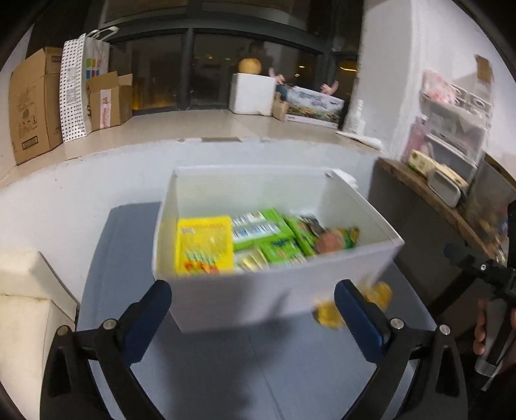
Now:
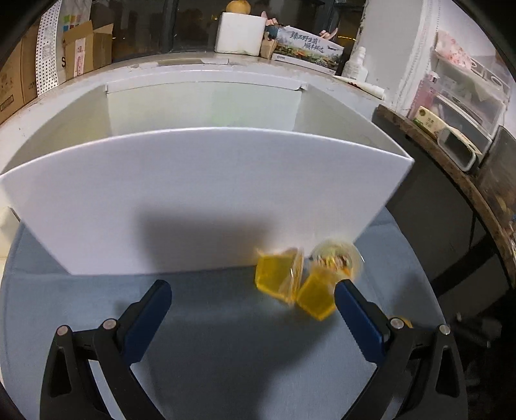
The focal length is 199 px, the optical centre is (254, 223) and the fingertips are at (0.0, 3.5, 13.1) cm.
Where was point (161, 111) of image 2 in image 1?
[223, 197]
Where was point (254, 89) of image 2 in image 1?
[293, 178]
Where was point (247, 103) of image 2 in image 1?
[288, 190]
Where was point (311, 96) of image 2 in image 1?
[335, 183]
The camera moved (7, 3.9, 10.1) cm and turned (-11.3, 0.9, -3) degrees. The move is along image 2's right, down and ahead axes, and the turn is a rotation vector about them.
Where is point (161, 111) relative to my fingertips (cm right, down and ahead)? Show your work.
In image 1: (223, 197)
Lens distortion: too large to triangulate
Estimated depth ≈ 21.4 cm
Right of the camera ≈ -12.4 cm
Down from the camera ≈ -14.9 cm
From the fingertips = (right, down, depth) - fingertips = (-12.4, -14.9, 21.4) - (0.0, 3.5, 13.1) = (-12.4, -18.4, 8.3) cm
Between the fingers? no
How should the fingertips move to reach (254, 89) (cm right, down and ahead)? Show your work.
In image 1: (293, 178)
Lens distortion: too large to triangulate
Estimated depth ≈ 22.2 cm
Right of the camera ≈ 0.0 cm
Down from the camera ≈ -18.0 cm
From the fingertips = (right, down, depth) - fingertips = (0.0, -18.0, 22.2) - (0.0, 3.5, 13.1) = (0.0, -21.5, 9.1) cm
Between the fingers? no
